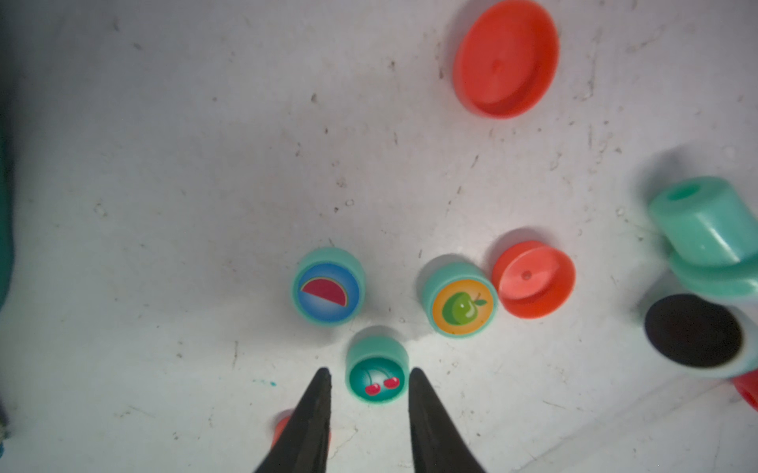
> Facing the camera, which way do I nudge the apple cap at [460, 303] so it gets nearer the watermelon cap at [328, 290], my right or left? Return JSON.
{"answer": "right"}
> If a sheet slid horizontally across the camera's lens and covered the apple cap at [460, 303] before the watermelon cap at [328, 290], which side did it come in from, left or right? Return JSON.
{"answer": "right"}
